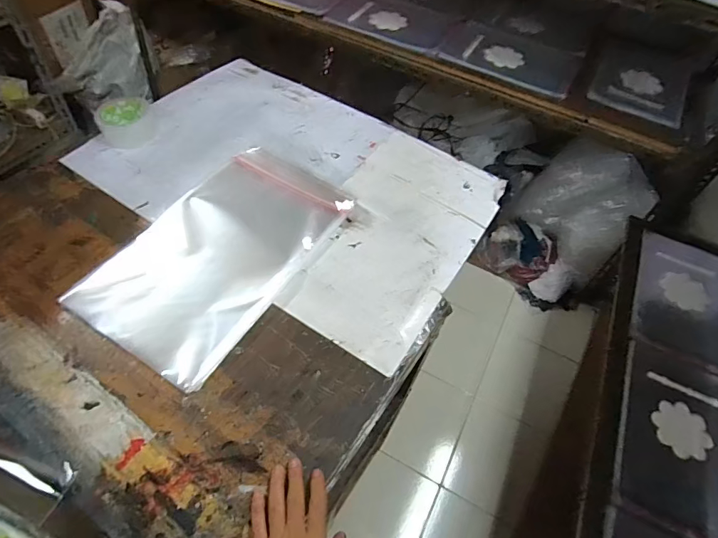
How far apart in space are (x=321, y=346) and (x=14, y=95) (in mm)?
1722

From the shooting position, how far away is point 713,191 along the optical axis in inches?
57.76

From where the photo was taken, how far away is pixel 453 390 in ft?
4.854

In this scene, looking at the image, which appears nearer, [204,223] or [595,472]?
[204,223]

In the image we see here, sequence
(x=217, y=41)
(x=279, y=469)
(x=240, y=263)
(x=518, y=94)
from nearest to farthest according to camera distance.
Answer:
(x=279, y=469)
(x=240, y=263)
(x=518, y=94)
(x=217, y=41)

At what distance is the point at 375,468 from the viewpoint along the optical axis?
1260mm

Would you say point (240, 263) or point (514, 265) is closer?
point (240, 263)

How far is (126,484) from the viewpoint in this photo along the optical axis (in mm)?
505

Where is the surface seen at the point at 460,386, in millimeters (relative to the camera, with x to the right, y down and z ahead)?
(345, 398, 1479)

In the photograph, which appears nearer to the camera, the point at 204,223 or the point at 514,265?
the point at 204,223

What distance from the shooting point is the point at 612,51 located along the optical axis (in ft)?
4.446

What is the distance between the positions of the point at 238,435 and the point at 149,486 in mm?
110

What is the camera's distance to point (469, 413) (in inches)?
56.95

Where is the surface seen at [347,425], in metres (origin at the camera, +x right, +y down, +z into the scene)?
(-0.014, 0.201, 0.561)

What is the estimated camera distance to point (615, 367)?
1014mm

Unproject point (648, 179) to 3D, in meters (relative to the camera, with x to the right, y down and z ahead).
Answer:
(1.009, -0.311, 1.518)

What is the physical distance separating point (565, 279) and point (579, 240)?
0.162 meters

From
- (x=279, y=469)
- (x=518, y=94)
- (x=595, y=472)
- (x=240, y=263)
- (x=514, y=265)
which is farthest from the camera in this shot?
(x=514, y=265)

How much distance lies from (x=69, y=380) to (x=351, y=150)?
60.1 cm

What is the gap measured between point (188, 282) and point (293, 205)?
0.710 feet

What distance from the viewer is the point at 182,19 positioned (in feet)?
7.223

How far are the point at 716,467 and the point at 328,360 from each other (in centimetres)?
87.8

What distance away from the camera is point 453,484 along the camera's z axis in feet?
4.299
